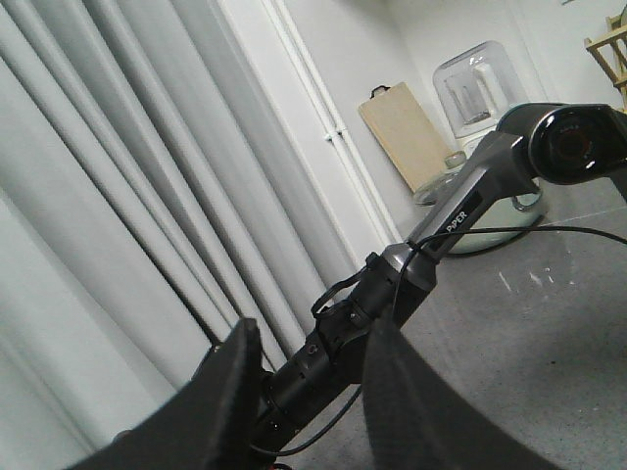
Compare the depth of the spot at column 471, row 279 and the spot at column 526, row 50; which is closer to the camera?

The spot at column 471, row 279.

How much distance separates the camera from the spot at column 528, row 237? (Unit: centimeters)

Approximately 95.5 cm.

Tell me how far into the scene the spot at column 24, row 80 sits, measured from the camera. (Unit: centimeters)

Approximately 71.8 cm.

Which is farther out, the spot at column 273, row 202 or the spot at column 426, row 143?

The spot at column 426, row 143.

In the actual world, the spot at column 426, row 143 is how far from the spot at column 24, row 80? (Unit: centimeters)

Approximately 107.0 cm.

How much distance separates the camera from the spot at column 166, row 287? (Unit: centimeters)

Approximately 82.0 cm.

